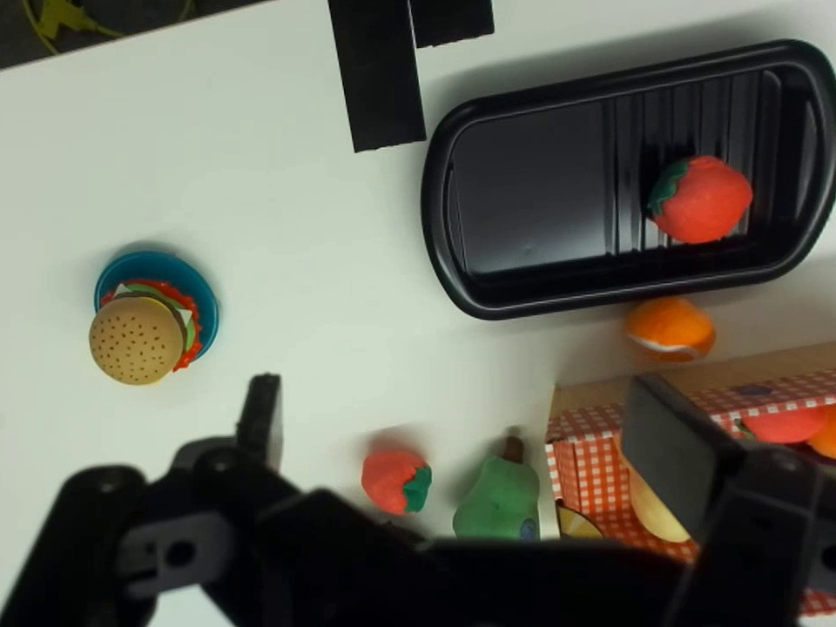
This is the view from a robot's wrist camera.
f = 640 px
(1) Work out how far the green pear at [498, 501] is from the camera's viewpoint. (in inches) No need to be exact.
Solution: About 20 in
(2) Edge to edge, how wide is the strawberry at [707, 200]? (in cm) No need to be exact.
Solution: About 6 cm
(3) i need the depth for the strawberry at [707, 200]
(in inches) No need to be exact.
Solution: About 15 in
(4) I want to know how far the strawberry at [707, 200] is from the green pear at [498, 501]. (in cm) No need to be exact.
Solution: About 26 cm
